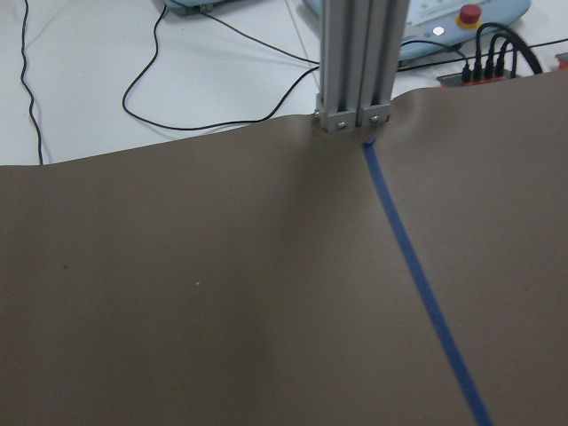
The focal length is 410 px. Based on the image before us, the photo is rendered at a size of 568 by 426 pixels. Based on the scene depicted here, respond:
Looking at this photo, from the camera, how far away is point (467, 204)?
1.147 ft

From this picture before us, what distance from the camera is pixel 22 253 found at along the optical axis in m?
0.346

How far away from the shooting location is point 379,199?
0.356 m

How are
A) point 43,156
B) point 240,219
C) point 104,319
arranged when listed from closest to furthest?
point 104,319, point 240,219, point 43,156

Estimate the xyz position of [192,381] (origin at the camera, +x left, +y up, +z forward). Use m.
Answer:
(0.064, -0.117, 0.289)

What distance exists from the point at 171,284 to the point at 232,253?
0.053m

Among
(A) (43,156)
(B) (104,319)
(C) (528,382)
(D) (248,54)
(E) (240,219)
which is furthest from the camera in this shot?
(D) (248,54)

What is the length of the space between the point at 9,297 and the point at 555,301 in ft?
1.381

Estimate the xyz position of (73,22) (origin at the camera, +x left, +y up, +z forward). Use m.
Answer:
(0.349, 0.318, 0.679)

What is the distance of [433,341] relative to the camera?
0.295 meters

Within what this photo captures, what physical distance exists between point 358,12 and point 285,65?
32.8 centimetres

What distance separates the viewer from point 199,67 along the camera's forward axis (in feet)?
2.003

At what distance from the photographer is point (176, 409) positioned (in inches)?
11.04

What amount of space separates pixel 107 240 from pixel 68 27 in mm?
503

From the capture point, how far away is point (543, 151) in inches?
14.73

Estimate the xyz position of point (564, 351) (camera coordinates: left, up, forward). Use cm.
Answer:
(-19.7, -9.6, 28.7)

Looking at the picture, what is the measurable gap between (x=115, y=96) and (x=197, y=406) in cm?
46.7

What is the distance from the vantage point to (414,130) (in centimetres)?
39.1

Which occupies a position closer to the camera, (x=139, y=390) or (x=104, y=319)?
(x=139, y=390)

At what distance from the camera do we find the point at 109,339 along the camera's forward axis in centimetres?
30.7

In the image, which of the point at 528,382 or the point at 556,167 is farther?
the point at 556,167

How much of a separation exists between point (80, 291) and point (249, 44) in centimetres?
45.6

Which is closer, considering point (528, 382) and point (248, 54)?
point (528, 382)
